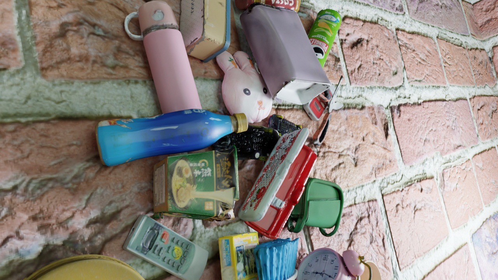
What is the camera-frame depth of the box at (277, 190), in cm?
65.9
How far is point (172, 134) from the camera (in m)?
0.499
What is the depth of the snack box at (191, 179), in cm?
55.3
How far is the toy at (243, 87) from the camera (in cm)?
70.8
